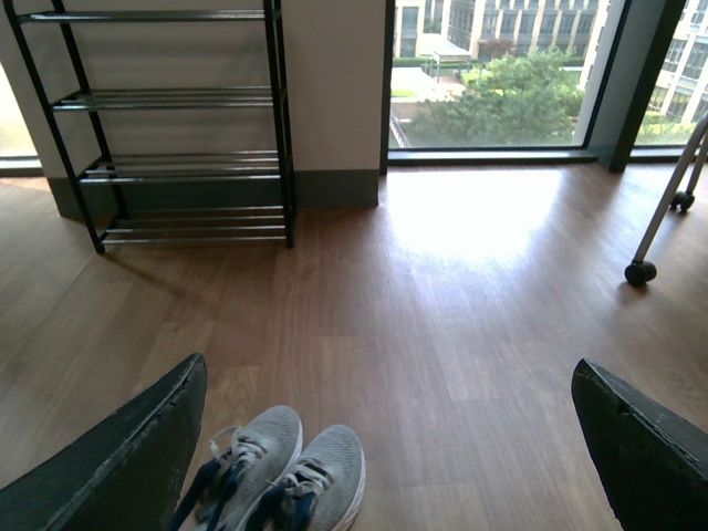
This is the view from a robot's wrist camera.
Which is closer to where the photo was taken from, the point at [63, 273] or the point at [337, 413]?
Answer: The point at [337, 413]
Who's farther from the camera here, the point at [636, 501] or the point at [177, 262]?
Answer: The point at [177, 262]
Looking at this photo, what's the depth of the point at [160, 419]? Use cm. No need to be exact. Spell it out.
Answer: Eight centimetres
How distant is the point at [636, 501] from the point at [263, 236]? Use cm. No need to be exact. Spell it out.
Answer: One hundred fourteen centimetres
